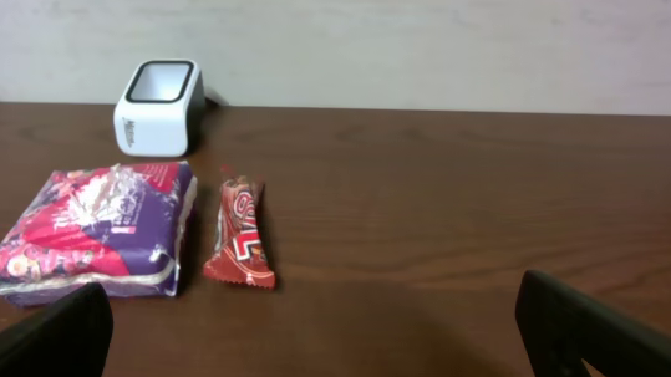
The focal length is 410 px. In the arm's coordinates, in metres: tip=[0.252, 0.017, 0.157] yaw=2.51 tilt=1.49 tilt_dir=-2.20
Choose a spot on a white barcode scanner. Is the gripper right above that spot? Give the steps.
White barcode scanner: pixel (157, 115)
Spot straight below the gripper: below the image
Offset right in the image: about -0.173 m
Offset up in the image: about 0.360 m
Image right, in the arm's axes = (cos(yaw), sin(yaw)) = (cos(2.51), sin(2.51)) = (-0.807, 0.590)
Image up, in the arm's axes = (-sin(yaw), cos(yaw)) = (-0.590, -0.807)
Move = offset right * image right + offset up * image up = -0.173 * (-0.807, 0.590) + 0.360 * (-0.590, -0.807) = (-0.073, -0.393) m
Goal = tip + move = (0.252, 0.017) + (-0.073, -0.393) = (0.179, -0.376) m
Length of the move = sqrt((-0.073)^2 + (-0.393)^2) = 0.400 m
Lined up (within 0.02 m)? 0.400 >= 0.02, so no
